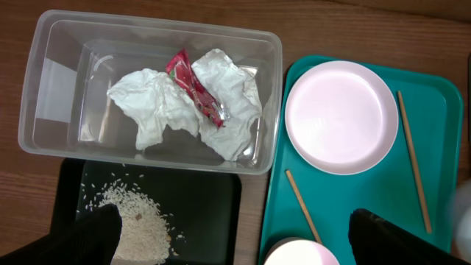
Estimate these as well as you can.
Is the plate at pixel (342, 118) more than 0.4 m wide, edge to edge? nope
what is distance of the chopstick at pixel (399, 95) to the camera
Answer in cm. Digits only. 41.2
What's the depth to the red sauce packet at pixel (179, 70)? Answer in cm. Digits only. 36.4
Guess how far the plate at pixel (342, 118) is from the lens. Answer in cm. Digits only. 40.8
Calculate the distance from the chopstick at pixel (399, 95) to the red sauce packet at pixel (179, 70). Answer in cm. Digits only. 37.6
